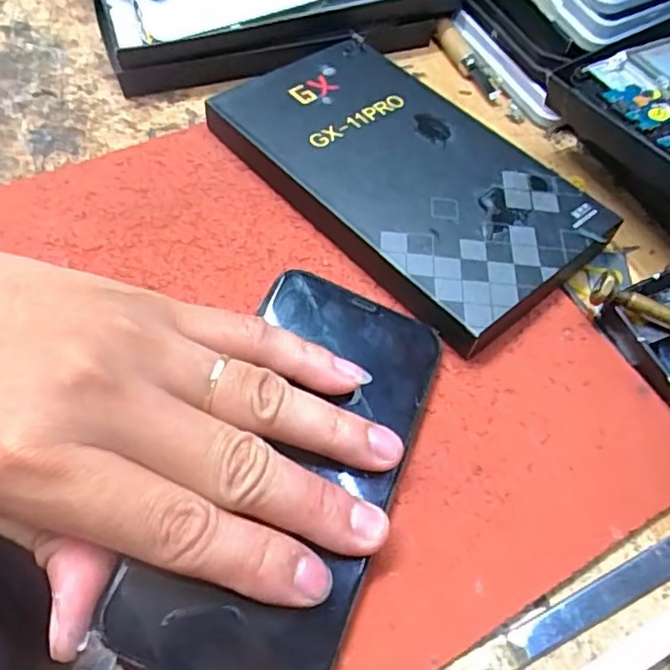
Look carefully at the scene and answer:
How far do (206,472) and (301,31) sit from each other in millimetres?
245

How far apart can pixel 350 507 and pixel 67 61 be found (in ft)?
0.951

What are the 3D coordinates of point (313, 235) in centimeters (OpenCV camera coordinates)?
(-1.0, -4.4, 26.7)

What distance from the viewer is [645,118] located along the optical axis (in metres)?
0.243

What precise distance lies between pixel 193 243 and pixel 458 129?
134 mm

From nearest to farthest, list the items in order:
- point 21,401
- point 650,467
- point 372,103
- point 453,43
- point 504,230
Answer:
1. point 21,401
2. point 650,467
3. point 504,230
4. point 372,103
5. point 453,43

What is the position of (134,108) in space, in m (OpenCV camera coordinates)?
(-0.103, -0.116, 0.311)

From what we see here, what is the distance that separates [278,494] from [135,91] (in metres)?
0.238

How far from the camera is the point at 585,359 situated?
0.238m

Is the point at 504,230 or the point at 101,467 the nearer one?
the point at 101,467

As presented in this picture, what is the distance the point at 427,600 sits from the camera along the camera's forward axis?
19.3 cm

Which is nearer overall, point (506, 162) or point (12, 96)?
point (506, 162)

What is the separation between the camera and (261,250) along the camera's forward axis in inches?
10.30

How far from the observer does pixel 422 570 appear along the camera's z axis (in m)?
0.197

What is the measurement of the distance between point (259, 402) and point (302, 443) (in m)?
0.020

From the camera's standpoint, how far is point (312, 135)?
0.898ft

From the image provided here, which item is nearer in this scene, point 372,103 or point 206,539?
point 206,539

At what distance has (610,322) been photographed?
0.795ft

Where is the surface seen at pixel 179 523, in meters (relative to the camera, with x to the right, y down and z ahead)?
(-0.043, 0.052, 0.166)

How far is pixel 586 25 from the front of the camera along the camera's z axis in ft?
0.893

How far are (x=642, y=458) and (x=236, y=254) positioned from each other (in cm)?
17.7

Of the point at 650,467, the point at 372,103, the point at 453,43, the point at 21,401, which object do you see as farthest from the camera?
the point at 453,43

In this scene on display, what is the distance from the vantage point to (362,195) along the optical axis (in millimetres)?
255
